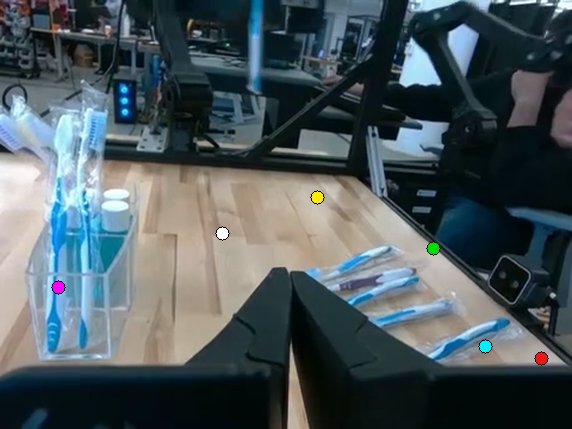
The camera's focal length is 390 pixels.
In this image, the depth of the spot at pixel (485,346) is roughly 39.1 centimetres.
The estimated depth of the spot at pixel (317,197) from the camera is 68.7 centimetres.
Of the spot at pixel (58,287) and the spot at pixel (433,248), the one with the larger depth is the spot at pixel (433,248).
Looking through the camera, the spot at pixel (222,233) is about 51.3 centimetres away.
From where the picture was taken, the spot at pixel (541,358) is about 38.9 centimetres away.
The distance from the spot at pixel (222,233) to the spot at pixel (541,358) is 37.2 centimetres.
